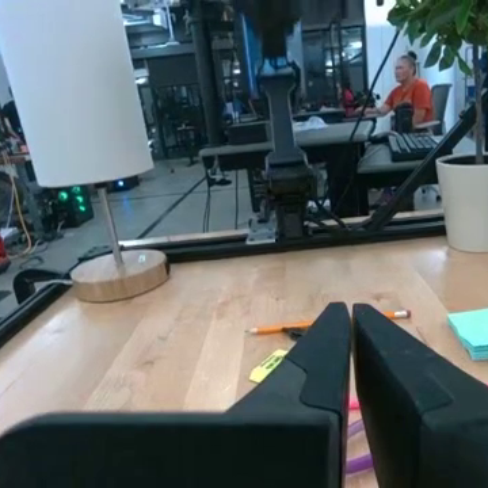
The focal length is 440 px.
1. How far away from the viewer does the orange pencil sit?
498 mm
2. sideways and vertical correction to aim the gripper at the orange pencil?
75 mm left, 203 mm down
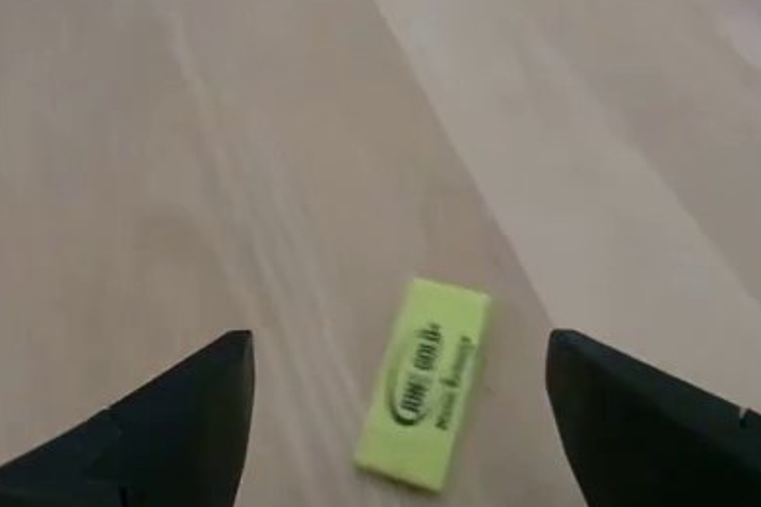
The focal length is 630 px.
3. How far away from the viewer does the little yellow eraser sit?
139 mm
4. sideways and vertical correction to aim the gripper at the little yellow eraser?
8 mm right, 22 mm down
